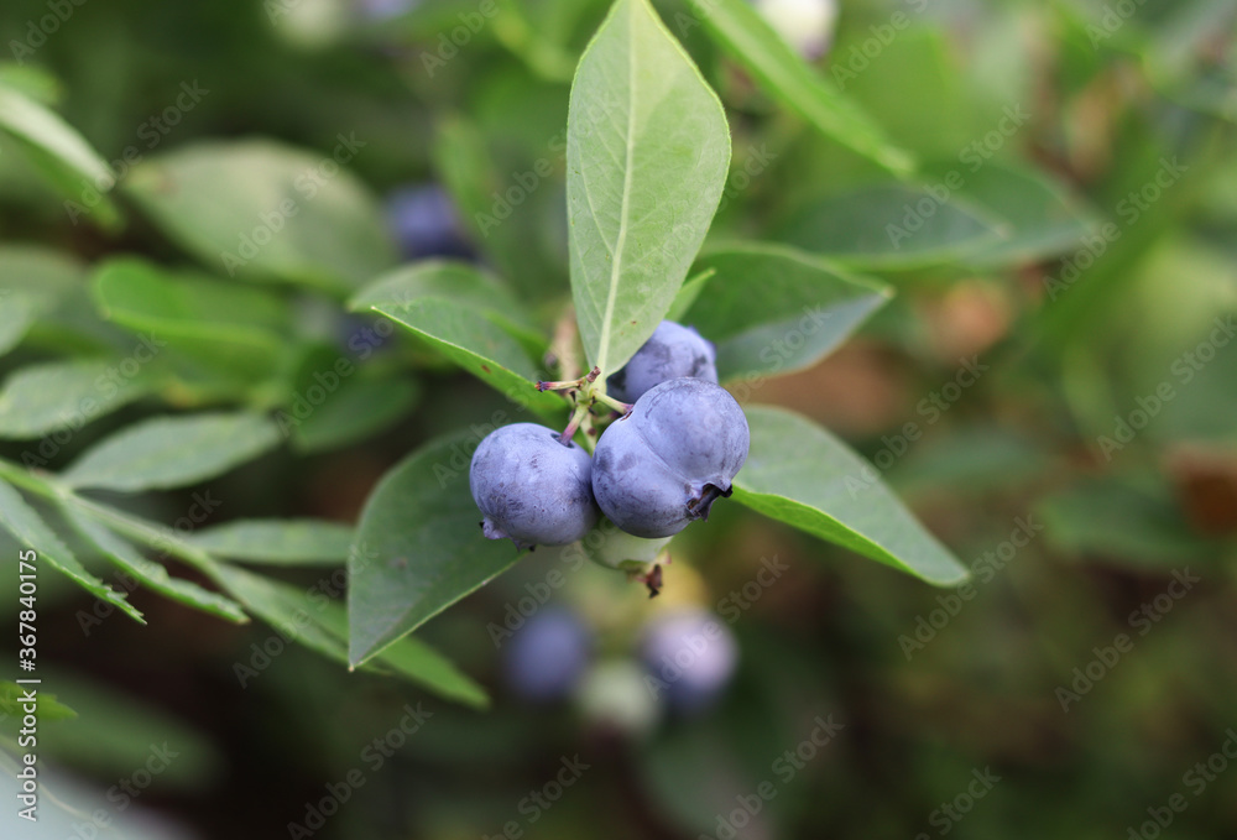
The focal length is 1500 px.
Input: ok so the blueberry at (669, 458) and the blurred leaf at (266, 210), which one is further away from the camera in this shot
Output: The blurred leaf
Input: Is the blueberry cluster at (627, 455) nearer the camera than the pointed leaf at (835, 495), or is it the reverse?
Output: The blueberry cluster
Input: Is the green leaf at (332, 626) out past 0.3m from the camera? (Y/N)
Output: N
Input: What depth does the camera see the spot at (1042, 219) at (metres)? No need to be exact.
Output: 0.20m
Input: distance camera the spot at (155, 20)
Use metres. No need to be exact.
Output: 0.26m
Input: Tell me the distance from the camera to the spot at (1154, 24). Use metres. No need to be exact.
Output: 0.25m
